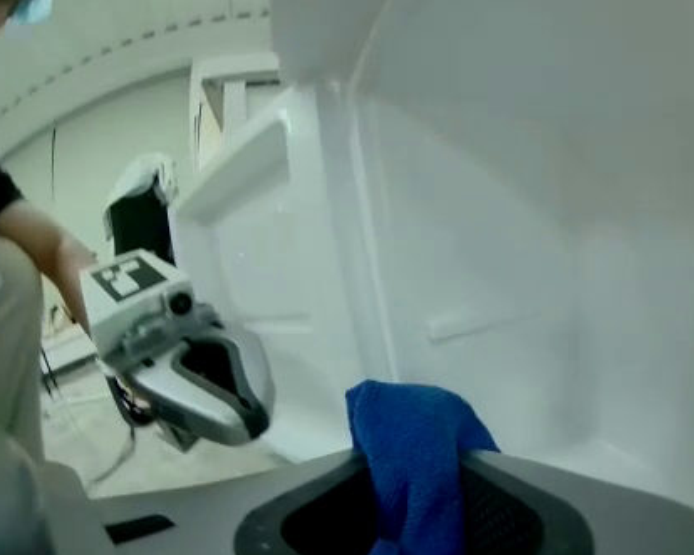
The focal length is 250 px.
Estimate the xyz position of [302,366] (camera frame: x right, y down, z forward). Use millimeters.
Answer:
(-51, 94, 267)

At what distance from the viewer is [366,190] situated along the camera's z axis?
0.486 feet

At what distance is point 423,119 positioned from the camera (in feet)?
0.469

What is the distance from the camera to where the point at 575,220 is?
150 millimetres

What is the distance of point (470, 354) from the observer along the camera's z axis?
15.3 centimetres

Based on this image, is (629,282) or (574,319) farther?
(574,319)

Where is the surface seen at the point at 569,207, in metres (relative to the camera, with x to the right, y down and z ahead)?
(0.167, -0.065, 0.151)

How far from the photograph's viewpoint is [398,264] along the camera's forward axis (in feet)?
0.492

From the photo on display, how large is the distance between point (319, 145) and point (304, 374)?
0.721 ft

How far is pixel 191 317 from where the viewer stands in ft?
0.653

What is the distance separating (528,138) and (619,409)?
0.230 metres

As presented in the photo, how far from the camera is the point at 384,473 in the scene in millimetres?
74

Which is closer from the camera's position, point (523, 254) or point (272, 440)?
point (523, 254)

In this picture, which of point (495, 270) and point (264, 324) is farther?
point (264, 324)

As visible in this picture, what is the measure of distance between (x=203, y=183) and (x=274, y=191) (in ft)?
0.328

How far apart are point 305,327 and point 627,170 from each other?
29.8cm

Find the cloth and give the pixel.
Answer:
(418,458)

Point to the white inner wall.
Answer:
(624, 240)

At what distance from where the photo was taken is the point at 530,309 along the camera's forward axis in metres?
0.154
